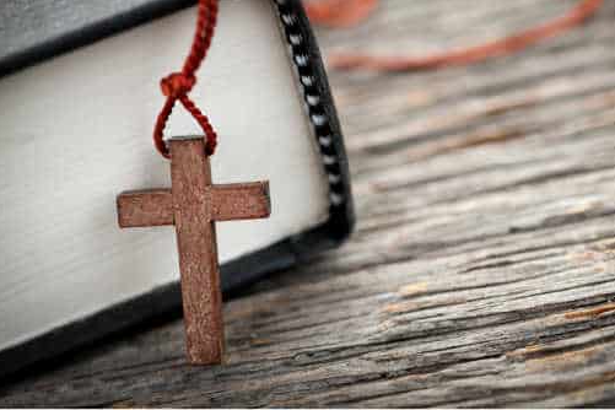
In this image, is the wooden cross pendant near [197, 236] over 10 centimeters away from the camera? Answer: yes
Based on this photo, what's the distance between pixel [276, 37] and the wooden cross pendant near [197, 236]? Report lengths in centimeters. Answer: about 3.6 centimeters
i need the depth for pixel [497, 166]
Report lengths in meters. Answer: about 0.235 meters
